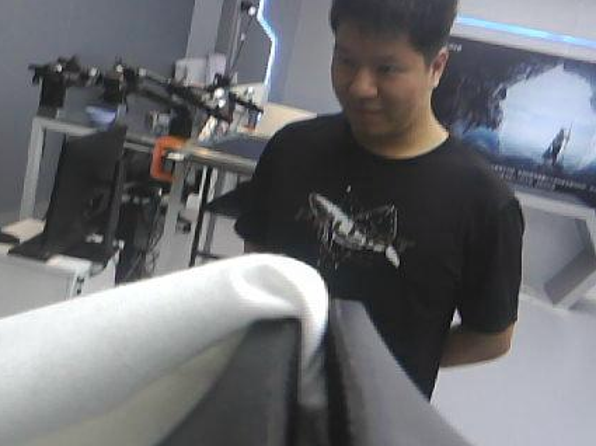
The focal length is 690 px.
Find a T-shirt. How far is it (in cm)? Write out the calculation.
Position in the image: (412, 237)
Edges: (282, 129), (509, 325)
Size in pixels = √((509 − 282)² + (325 − 129)²) = 300 px
Real size ≈ 50.5 cm
Distance from the camera = focal length × real size ÷ size in pixels = 690 × 50.5 ÷ 300 = 116.2 cm
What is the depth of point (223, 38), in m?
6.142
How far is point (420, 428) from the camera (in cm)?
8.0
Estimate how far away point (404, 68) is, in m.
0.955
